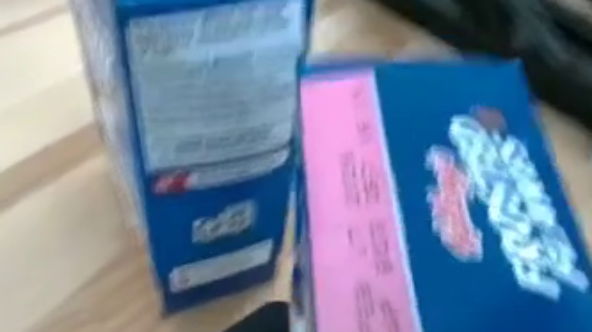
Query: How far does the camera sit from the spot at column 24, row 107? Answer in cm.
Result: I'd estimate 25.1 centimetres.
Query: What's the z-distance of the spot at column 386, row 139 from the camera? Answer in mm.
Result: 76 millimetres.
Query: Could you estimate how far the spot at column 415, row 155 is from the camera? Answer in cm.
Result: Maybe 7.4 centimetres.
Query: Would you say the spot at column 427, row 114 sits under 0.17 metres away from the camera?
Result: yep
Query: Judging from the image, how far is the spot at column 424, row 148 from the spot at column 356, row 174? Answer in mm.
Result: That's roughly 10 millimetres.
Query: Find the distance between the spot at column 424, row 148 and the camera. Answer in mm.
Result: 74 millimetres from the camera.
